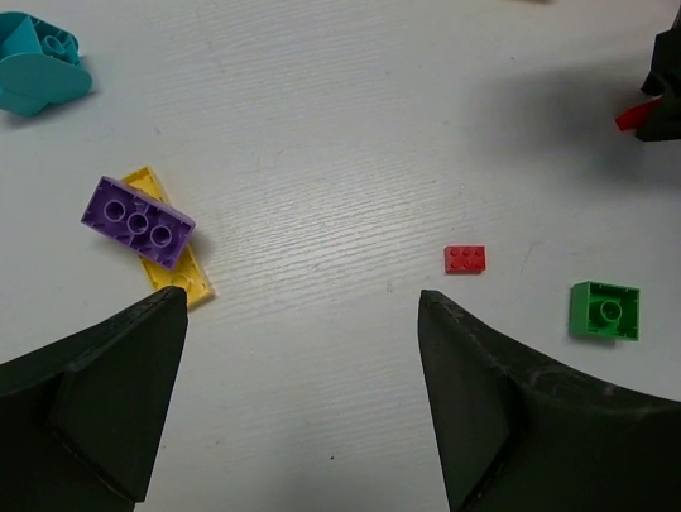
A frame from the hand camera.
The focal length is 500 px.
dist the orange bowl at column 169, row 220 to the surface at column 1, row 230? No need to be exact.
There isn't an orange bowl in this view.
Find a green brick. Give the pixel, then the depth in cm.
column 605, row 311, 32 cm
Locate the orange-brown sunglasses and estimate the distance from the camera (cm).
This photo doesn't show any orange-brown sunglasses.
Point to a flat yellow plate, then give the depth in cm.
column 181, row 272, 31 cm
